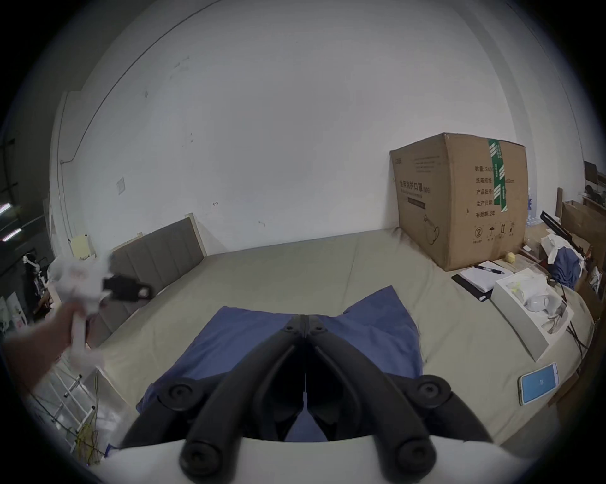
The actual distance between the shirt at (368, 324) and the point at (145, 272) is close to 1160 millimeters.
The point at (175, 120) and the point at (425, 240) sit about 1940 millimeters from each other.
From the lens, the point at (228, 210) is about 1235 millimeters away.
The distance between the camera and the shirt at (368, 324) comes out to 422 millimeters.
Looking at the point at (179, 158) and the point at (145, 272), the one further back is the point at (179, 158).
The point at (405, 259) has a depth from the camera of 691 millimeters.
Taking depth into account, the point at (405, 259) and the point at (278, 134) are 1015 millimeters apart.
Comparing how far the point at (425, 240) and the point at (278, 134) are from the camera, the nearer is the point at (425, 240).
